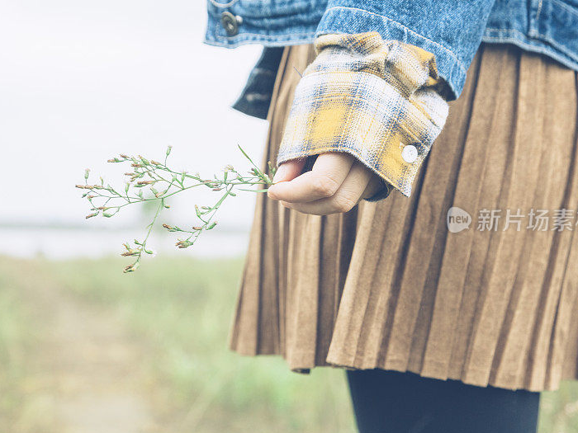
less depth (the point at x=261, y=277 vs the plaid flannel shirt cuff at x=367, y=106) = plaid flannel shirt cuff at x=367, y=106
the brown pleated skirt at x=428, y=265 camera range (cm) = 82.7
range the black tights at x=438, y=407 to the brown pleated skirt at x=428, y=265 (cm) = 14.5
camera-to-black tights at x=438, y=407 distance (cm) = 83.9
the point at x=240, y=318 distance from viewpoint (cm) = 100.7
